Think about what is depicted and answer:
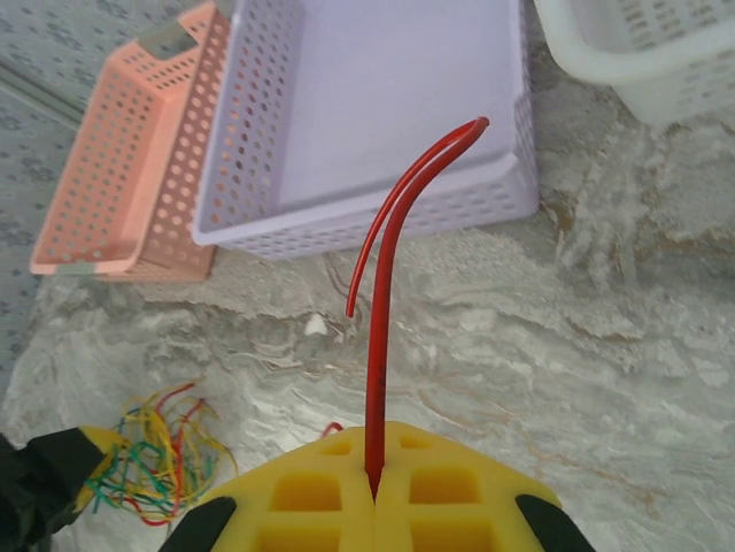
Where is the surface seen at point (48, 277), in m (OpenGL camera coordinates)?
(-0.467, -0.002, -0.648)

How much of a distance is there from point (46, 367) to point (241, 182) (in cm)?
40.5

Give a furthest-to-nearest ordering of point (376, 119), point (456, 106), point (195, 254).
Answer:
point (195, 254), point (376, 119), point (456, 106)

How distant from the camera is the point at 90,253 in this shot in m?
0.536

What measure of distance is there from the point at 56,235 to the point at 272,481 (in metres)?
0.560

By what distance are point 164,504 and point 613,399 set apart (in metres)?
0.356

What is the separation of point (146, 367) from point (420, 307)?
0.312 metres

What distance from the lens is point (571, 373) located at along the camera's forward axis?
255mm

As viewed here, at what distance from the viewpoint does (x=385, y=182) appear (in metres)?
0.367

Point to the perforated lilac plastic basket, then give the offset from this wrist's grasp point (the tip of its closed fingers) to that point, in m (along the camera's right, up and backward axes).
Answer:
(346,224), offset (-0.017, 0.071, -0.213)

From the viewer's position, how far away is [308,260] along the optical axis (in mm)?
389

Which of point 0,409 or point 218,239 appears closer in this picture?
point 218,239

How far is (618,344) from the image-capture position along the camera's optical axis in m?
0.247

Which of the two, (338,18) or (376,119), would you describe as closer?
(376,119)

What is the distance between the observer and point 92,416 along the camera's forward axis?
0.485 m

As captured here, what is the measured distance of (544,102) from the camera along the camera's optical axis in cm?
31.7

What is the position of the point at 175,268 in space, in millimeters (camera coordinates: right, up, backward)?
(-181, 7, -417)

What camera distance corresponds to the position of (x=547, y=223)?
28.9cm
